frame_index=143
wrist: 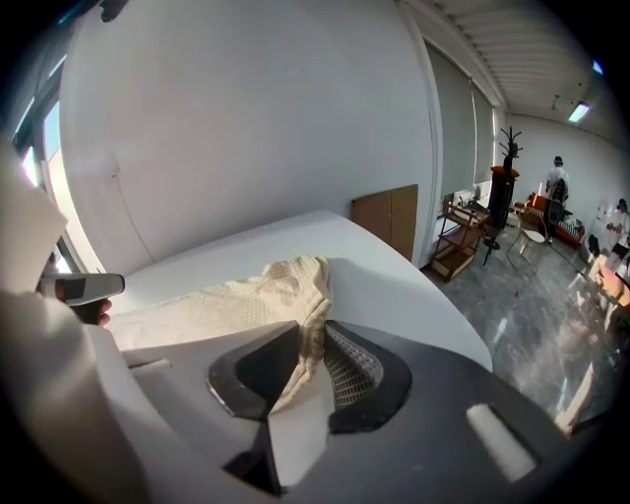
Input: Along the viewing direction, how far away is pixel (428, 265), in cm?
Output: 149.8 cm
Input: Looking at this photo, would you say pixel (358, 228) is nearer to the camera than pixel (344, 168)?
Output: Yes
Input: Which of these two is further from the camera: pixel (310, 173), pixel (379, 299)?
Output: Pixel (310, 173)
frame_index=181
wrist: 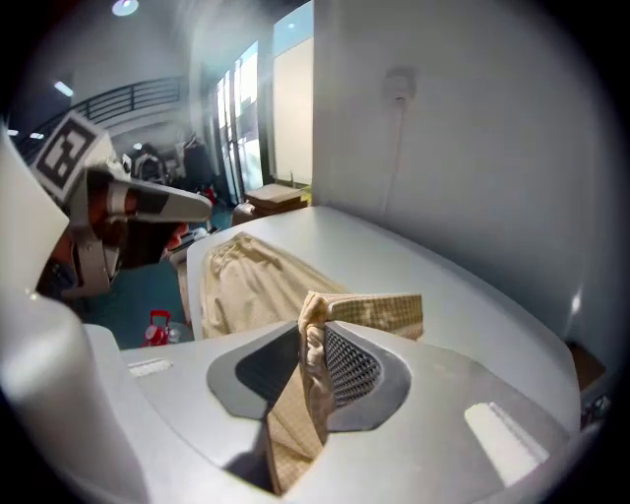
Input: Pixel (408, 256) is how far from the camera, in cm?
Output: 37.8 cm
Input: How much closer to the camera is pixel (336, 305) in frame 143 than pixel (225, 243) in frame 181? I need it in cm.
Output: 18.2 cm
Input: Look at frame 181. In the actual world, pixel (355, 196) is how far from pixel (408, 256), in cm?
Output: 34.3 cm
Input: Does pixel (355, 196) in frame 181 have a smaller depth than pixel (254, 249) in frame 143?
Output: No
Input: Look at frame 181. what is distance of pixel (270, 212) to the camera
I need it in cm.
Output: 63.0 cm
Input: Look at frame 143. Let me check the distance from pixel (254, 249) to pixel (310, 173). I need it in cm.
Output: 46.0 cm
